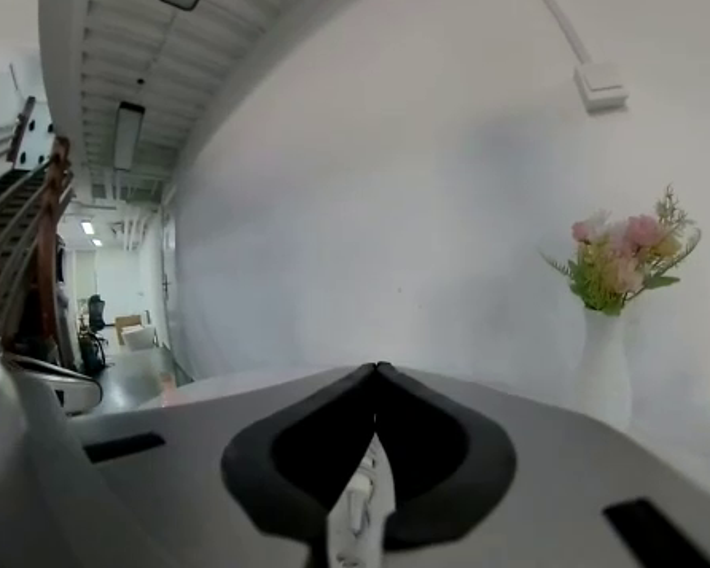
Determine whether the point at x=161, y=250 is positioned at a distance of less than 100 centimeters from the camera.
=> No.
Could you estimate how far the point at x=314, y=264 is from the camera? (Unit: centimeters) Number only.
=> 77.2
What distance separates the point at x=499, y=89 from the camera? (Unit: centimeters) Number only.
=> 35.2
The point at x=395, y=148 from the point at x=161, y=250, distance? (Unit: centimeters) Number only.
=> 349.3
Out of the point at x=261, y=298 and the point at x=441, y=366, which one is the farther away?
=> point at x=261, y=298
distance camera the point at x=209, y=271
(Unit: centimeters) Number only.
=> 144.7
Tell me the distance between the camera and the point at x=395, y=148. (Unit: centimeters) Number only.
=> 53.5
